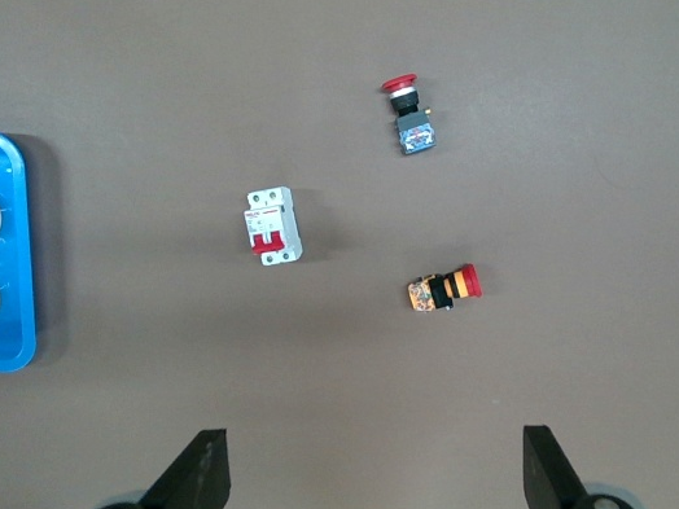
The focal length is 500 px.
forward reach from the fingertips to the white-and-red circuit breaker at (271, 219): 13.4 inches.
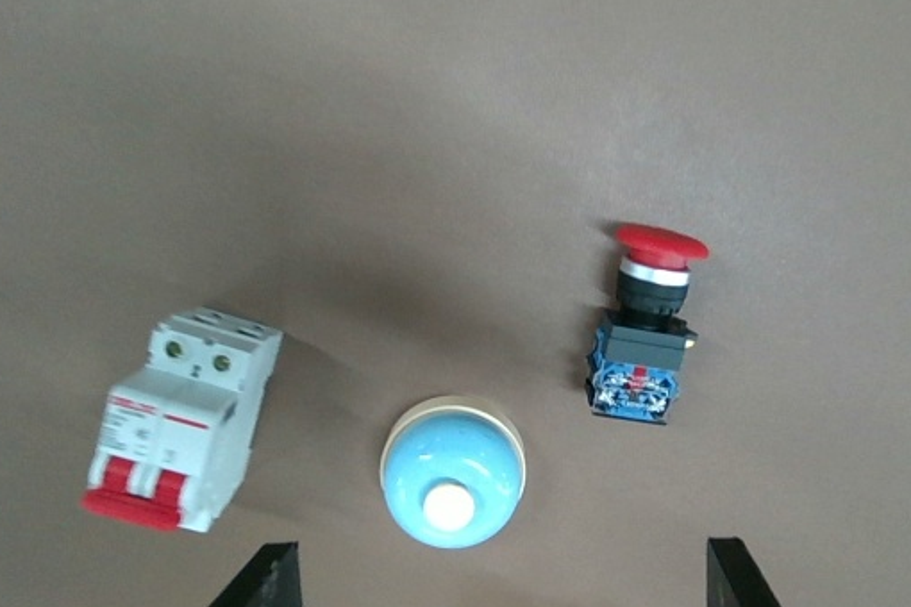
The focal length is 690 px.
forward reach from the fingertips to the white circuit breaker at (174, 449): 2.9 inches.
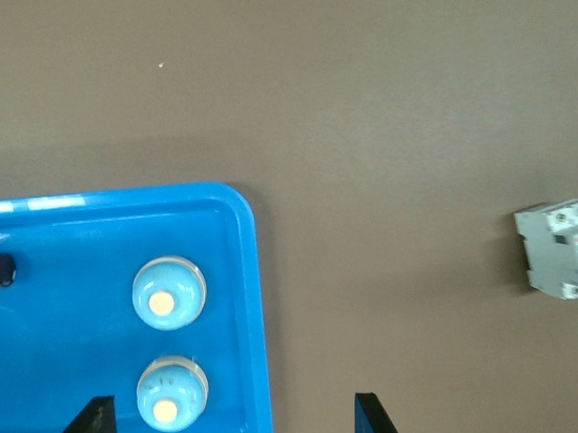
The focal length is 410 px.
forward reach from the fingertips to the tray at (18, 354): 8.2 inches.
